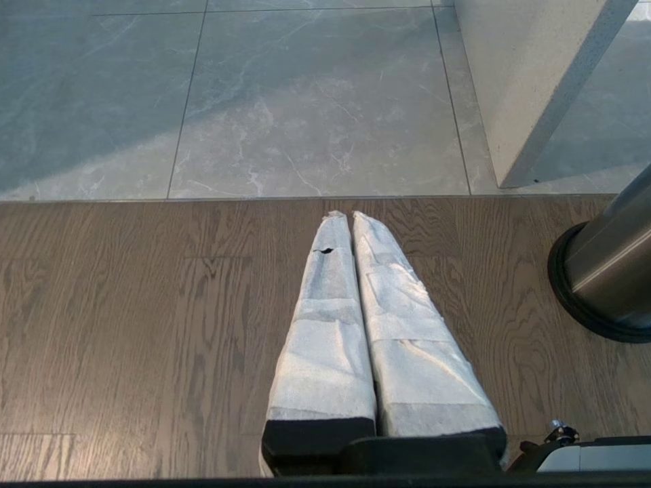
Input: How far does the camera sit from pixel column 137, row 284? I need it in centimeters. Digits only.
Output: 78.4
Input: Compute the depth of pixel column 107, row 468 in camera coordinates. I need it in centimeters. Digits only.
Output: 63.8
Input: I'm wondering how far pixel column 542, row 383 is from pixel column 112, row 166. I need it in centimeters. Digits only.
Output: 90.6
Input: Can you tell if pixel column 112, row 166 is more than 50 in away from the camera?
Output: no
